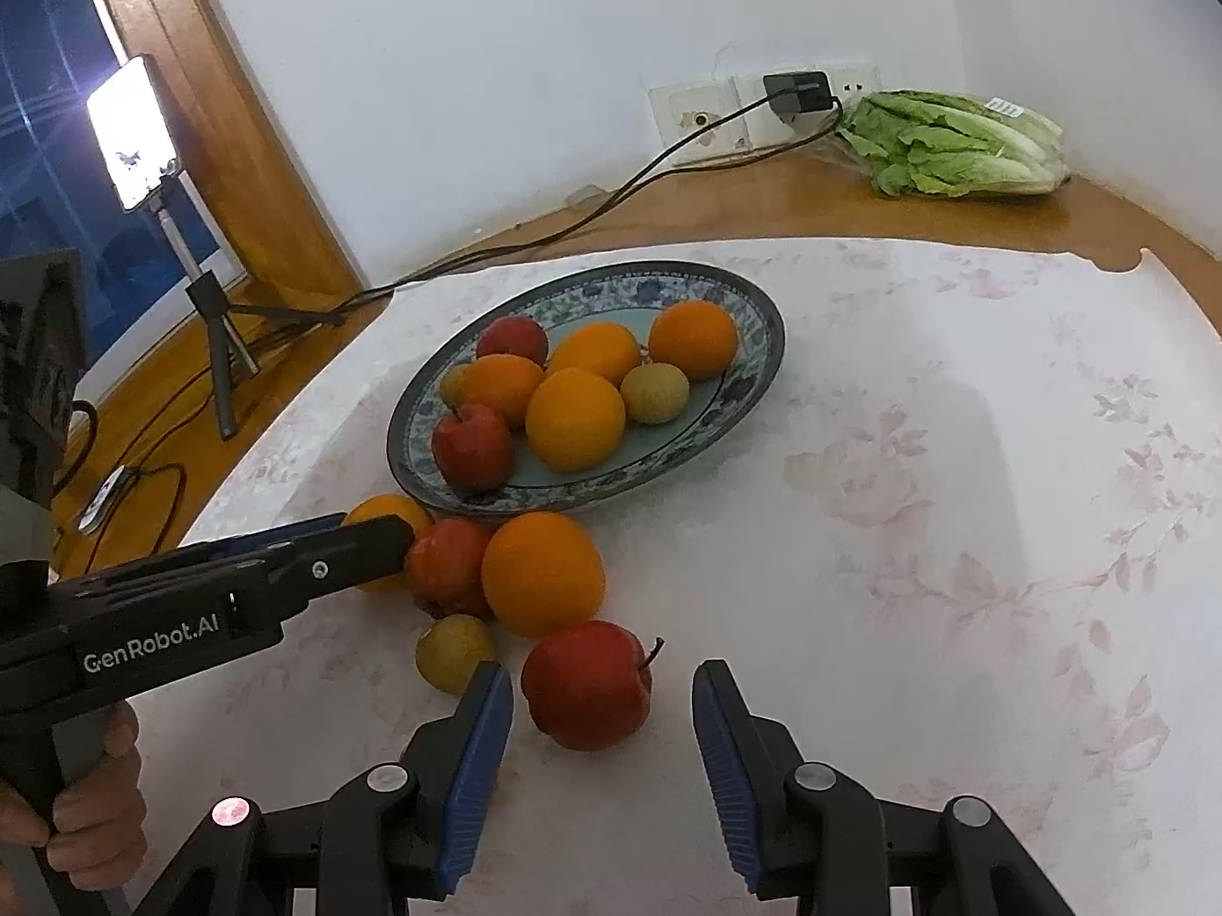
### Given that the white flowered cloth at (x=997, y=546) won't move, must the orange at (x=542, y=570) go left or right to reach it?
right

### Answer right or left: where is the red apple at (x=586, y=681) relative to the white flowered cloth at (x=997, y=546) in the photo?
left

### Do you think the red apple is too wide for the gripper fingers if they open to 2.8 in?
no

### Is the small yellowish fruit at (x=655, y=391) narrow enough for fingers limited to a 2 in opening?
yes

